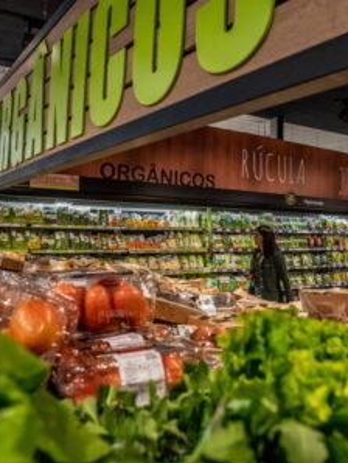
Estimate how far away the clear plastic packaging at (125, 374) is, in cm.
107.5
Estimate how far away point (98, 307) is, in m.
1.321
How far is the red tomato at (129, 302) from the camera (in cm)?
136.2
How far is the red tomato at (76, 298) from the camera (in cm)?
134.6
